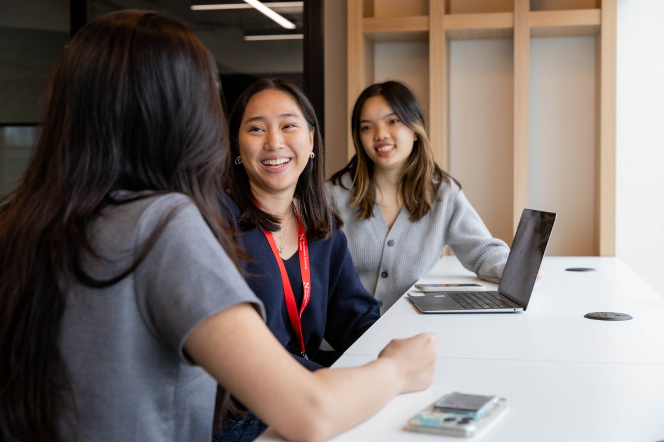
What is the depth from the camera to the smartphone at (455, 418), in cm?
103.4
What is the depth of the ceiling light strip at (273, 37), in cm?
456.2
